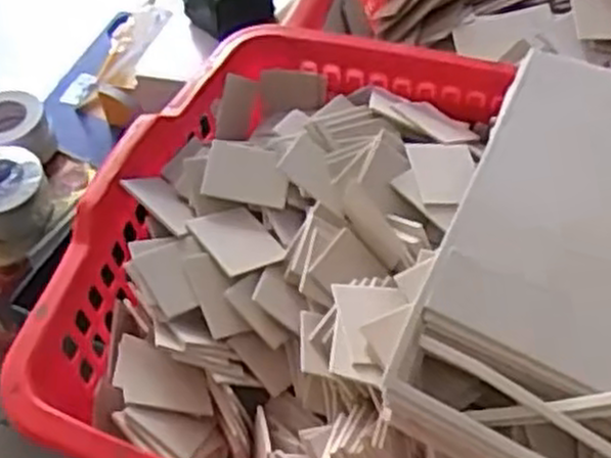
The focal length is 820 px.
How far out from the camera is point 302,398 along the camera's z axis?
47.6 centimetres

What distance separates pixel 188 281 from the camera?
1.583 feet

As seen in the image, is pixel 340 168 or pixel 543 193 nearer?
pixel 543 193

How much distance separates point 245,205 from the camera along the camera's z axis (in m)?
0.520

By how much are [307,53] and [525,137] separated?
0.217 metres

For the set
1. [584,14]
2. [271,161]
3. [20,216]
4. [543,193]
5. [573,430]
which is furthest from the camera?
[20,216]

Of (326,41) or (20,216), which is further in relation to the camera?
(20,216)

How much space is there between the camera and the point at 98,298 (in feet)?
1.631

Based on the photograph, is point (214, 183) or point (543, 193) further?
point (214, 183)

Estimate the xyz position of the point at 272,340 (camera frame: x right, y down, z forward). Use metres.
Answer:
(-0.019, 0.065, 0.475)

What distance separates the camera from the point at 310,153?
0.537 meters

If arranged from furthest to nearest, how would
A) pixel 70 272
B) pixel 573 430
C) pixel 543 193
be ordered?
pixel 70 272 > pixel 543 193 > pixel 573 430

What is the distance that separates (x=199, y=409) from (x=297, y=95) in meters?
0.271

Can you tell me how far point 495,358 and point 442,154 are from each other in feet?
0.612

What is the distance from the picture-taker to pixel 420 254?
1.543 feet

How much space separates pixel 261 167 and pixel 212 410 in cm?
15.7

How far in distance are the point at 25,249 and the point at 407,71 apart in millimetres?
827

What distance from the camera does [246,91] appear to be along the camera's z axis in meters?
0.608

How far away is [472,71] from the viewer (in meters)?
0.578

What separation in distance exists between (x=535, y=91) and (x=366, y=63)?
157 millimetres

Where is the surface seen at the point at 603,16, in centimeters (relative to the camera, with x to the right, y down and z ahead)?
(25.6, -18.2, 69.9)

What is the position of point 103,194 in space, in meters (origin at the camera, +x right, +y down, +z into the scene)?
(-0.125, -0.021, 0.505)

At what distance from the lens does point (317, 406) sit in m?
0.475
